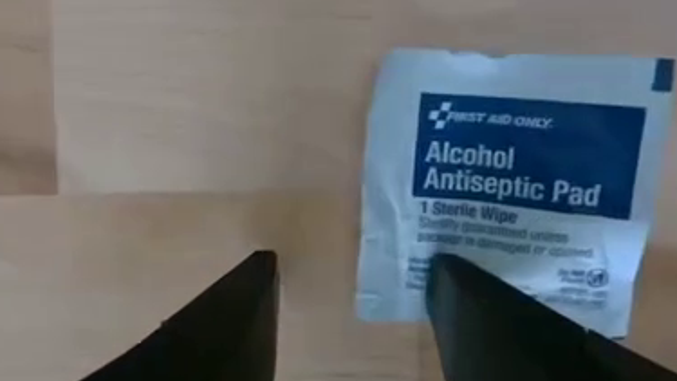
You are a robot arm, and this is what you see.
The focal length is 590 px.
Checking: how far is the pad packet located at (x=513, y=186) from my camera right now, in cm?
about 10.2 centimetres
What's the depth to pixel (x=367, y=197), in cm?
about 10.4 centimetres
What's the as-the-crow-flies distance from the pad packet located at (x=513, y=186) to pixel (x=64, y=298), in cm?
about 8.6 centimetres
Check whether the distance from the camera to pixel (x=659, y=316) exceeds 7 centimetres.
yes
